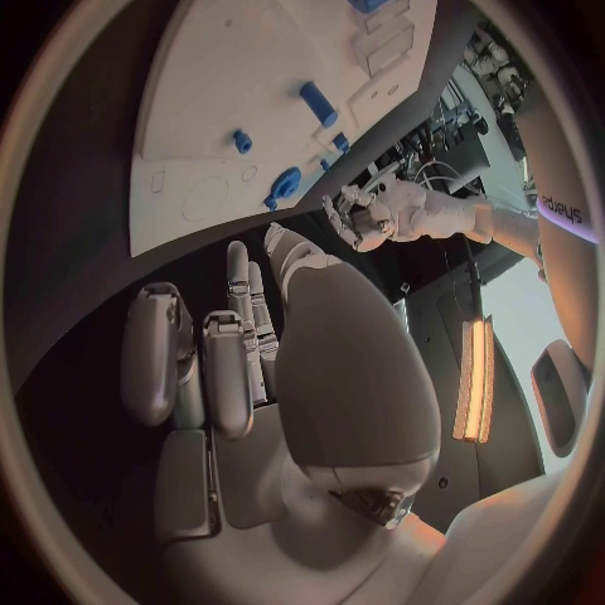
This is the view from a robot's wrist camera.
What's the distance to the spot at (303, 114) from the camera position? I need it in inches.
6.1
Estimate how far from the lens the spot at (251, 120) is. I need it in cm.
12.0
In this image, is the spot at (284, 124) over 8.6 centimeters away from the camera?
Yes
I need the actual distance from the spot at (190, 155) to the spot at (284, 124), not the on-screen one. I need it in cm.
10.6
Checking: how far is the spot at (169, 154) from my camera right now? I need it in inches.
3.6
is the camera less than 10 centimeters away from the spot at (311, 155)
No
